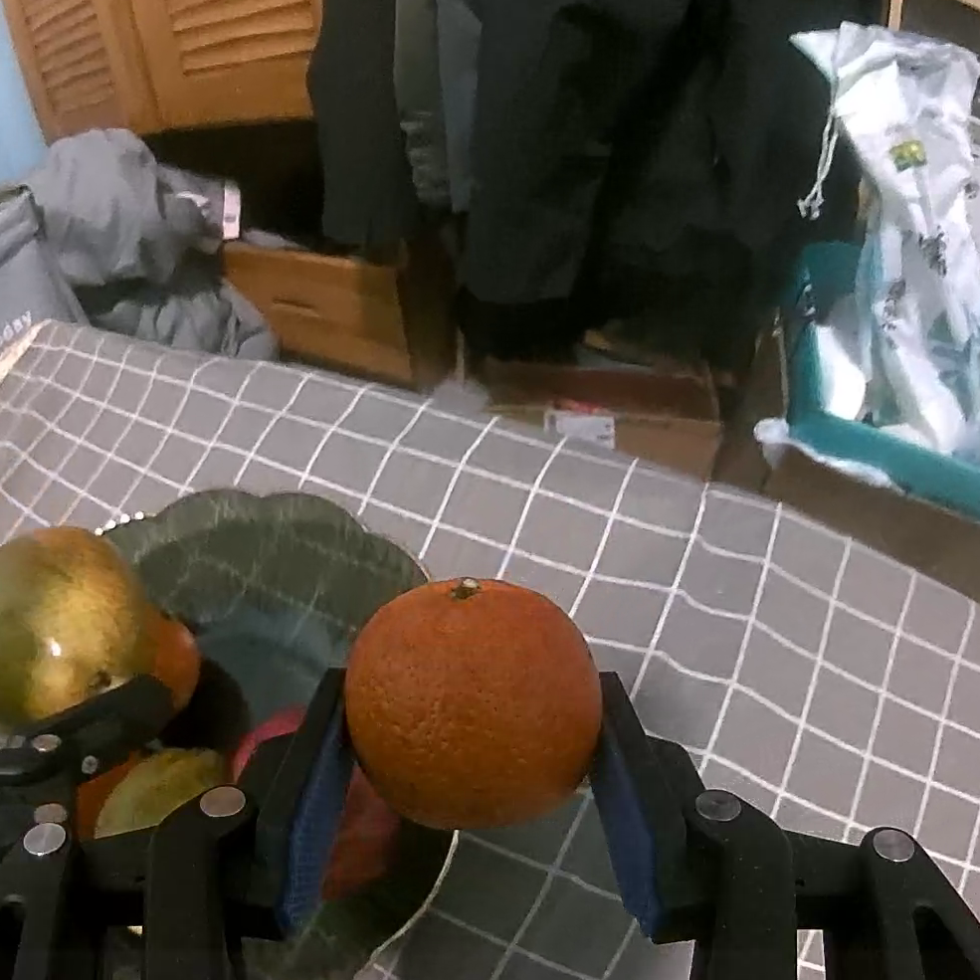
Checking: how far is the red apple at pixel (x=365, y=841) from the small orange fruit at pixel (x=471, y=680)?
121 mm or so.
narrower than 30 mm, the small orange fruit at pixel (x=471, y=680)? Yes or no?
No
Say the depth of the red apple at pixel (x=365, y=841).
Around 177 mm.
